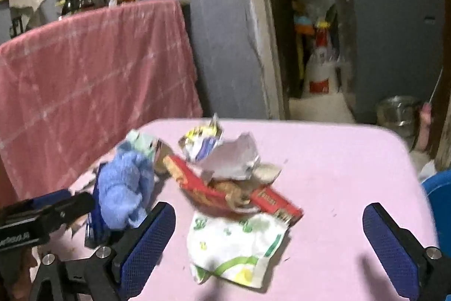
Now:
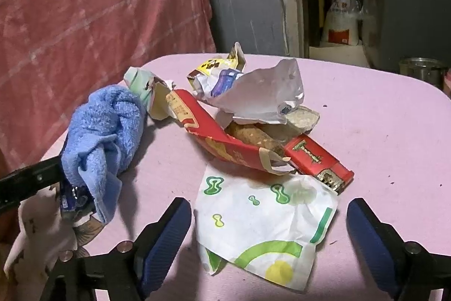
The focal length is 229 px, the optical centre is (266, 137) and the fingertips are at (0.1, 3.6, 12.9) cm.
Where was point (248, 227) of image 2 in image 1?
[223, 249]
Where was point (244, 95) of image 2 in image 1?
[219, 160]
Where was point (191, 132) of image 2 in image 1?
[183, 186]
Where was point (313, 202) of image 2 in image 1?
[267, 230]
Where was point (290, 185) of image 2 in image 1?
[253, 220]
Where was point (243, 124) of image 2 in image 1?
[220, 180]
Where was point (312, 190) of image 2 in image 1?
[268, 222]
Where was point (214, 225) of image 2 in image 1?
[200, 249]
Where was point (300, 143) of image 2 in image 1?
[262, 191]
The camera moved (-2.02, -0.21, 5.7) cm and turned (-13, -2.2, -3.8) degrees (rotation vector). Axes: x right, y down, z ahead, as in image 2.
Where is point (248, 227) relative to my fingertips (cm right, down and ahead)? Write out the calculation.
In image 1: (223, 249)
Lens distortion: too large to triangulate
Estimated depth: about 10.7 cm
Right of the camera: about -0.9 cm
Down from the camera: about 4.5 cm
Offset = (right, down, depth) - fingertips = (-0.9, 4.5, 10.7) - (0.1, 3.6, 12.9) = (-1.0, 0.9, -2.2) cm
Between the fingers? yes
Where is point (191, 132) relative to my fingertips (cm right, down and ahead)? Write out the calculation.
In image 1: (183, 186)
Lens distortion: small
With the camera's turn undone = (183, 186) rotated by (13, 2.2, 3.8) degrees = (193, 128)
Disparity in y = 128 - 132 = -4 px, too small to triangulate
Estimated depth: about 12.8 cm
Right of the camera = (x - centre x) * depth / focal length = (191 - 266) * 12.8 / 229 = -4.2 cm
Down from the camera = (y - centre y) * depth / focal length = (132 - 137) * 12.8 / 229 = -0.3 cm
Offset = (right, down, depth) - fingertips = (-4.2, -0.3, 12.8) - (0.1, 3.6, 12.9) = (-4.3, -3.9, -0.1) cm
Between the fingers? no
